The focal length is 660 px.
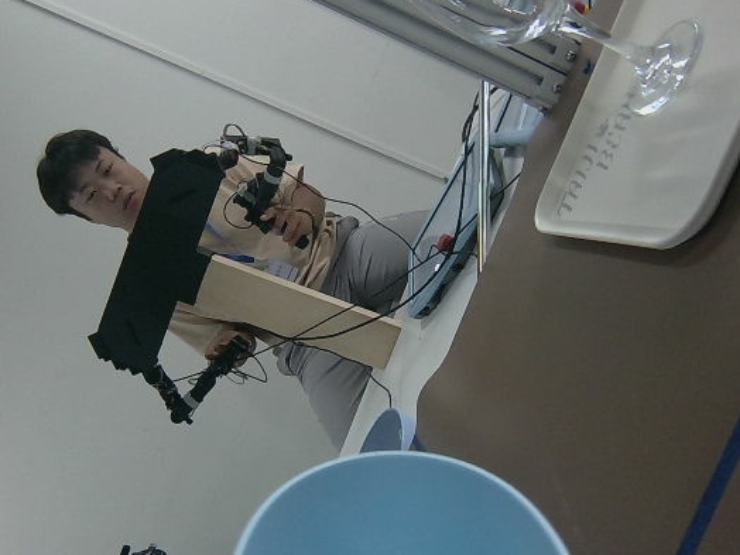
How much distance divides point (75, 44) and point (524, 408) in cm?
235.5

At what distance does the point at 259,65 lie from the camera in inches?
96.31

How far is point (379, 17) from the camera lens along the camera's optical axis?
2.043ft

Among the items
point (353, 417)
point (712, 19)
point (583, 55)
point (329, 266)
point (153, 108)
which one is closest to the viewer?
point (712, 19)

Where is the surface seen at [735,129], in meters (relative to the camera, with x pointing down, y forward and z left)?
(-0.080, 0.362, -0.197)

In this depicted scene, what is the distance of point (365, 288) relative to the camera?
1576 mm

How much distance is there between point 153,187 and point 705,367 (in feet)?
3.409

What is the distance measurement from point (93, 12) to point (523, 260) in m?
2.265

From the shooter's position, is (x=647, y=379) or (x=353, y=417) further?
(x=353, y=417)

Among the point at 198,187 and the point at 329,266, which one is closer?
the point at 198,187

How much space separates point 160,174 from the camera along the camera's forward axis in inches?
46.69

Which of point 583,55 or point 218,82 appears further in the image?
point 218,82

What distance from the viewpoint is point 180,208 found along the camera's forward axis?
3.937ft

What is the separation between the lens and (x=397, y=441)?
857mm

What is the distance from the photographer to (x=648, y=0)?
1.795 feet

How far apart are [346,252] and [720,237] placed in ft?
4.303

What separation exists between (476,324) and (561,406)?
0.664 feet

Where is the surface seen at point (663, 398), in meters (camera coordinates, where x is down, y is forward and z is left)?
(0.066, 0.357, -0.158)

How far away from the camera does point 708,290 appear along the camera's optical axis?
14.00 inches

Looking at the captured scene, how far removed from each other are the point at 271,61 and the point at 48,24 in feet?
2.573

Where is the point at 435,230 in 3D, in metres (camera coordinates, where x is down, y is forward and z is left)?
(-0.084, 1.197, -0.119)

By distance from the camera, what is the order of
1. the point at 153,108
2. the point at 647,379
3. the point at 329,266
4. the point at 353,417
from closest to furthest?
the point at 647,379 → the point at 353,417 → the point at 329,266 → the point at 153,108

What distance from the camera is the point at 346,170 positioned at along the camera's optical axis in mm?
2527
